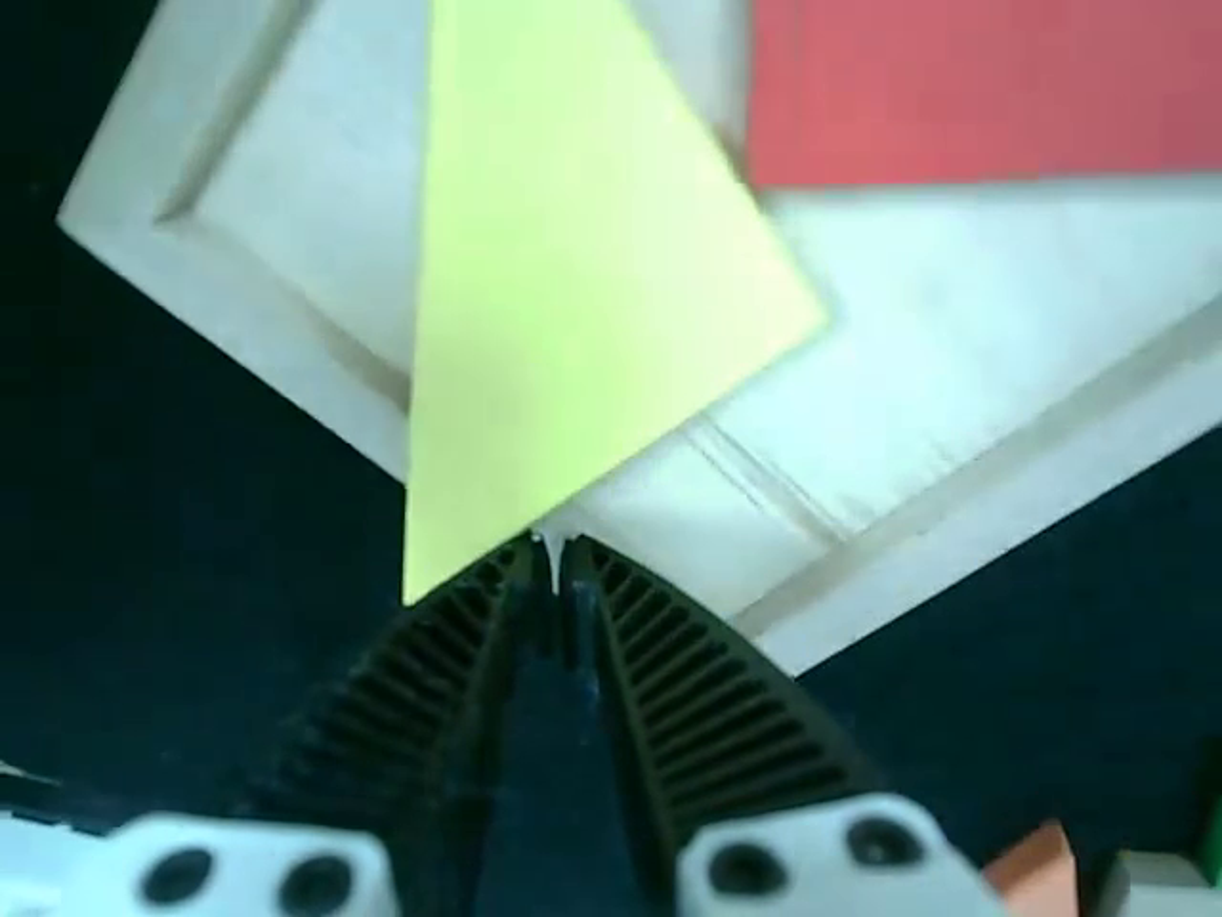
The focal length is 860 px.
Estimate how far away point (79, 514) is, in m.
0.14
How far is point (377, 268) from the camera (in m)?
0.12
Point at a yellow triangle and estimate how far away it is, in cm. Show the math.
Position in the image: (608, 281)
Edges: (419, 297), (824, 313)
Apparent span = sqrt((824 - 419)^2 + (313 - 297)^2) = 405 px
Real span: about 5.3 cm
Distance = focal length * real span / apparent span = 860 * 5.3 / 405 = 11.3 cm
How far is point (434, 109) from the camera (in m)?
0.10
